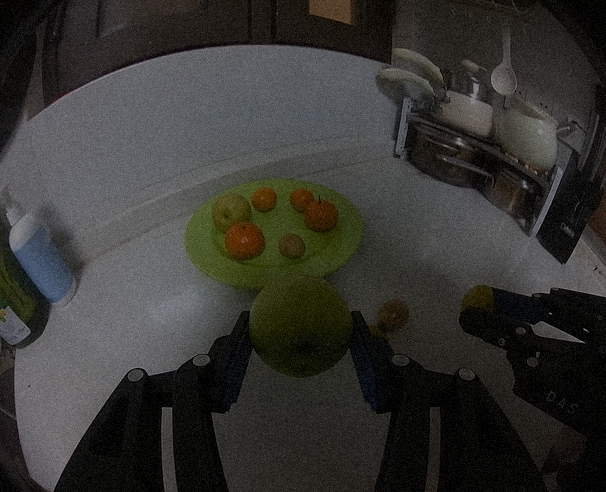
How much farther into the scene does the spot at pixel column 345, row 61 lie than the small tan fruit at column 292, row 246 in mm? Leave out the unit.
78
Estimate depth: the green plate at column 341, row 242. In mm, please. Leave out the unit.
260
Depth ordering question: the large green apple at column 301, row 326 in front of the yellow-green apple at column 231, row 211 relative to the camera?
yes
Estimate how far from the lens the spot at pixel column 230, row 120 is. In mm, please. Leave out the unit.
298
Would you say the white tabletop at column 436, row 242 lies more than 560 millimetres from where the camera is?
no
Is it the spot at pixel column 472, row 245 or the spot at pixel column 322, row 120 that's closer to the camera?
spot at pixel column 472, row 245
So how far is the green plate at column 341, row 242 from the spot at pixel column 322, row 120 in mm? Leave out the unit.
275
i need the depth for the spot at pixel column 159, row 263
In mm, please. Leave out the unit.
255
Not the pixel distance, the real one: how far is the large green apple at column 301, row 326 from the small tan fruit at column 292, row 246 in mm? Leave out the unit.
157
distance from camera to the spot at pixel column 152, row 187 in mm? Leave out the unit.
286
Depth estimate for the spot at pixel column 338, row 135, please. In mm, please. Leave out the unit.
430
